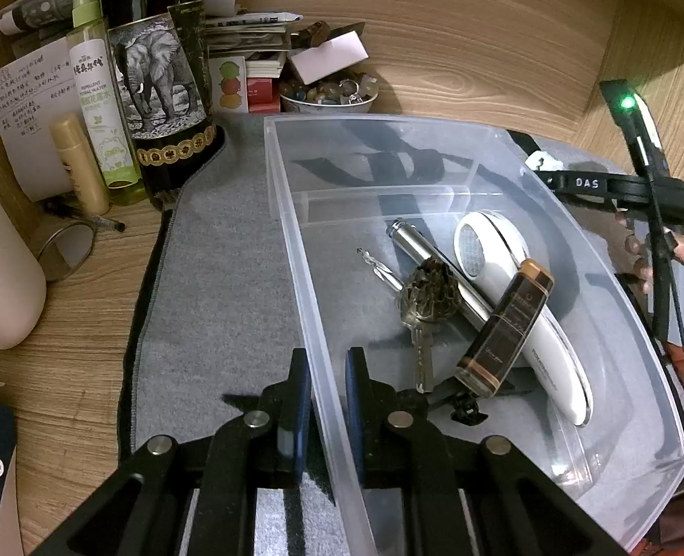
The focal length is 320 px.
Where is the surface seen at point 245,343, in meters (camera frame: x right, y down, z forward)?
(-0.052, 0.035, 0.163)

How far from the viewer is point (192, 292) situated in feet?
0.585

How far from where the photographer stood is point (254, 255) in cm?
20.0

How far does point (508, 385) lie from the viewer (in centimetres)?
15.6

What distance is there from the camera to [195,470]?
0.200 ft

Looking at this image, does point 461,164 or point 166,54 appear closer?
point 166,54

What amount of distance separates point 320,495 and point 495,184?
0.224 meters

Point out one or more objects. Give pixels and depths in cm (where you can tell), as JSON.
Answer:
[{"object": "small beige bottle", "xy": [79, 166], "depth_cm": 18.6}, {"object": "white lint shaver", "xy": [510, 274]}, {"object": "silver cylinder", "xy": [407, 238], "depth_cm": 20.1}, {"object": "spray bottle", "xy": [96, 99], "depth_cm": 15.9}, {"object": "clear plastic bin", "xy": [288, 233]}, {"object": "dark elephant-label bottle", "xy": [158, 72], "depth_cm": 14.2}]

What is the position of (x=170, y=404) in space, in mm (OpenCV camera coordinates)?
(-87, 65, 137)

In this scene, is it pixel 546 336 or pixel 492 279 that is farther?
pixel 492 279

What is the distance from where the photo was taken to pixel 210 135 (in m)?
0.207

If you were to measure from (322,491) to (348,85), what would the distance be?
12.99 inches

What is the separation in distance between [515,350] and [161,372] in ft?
0.594

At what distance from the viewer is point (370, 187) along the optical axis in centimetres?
21.8

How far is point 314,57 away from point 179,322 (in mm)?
265

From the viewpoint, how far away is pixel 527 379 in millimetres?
161

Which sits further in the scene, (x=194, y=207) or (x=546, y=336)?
(x=194, y=207)

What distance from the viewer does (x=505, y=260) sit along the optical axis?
6.67 inches
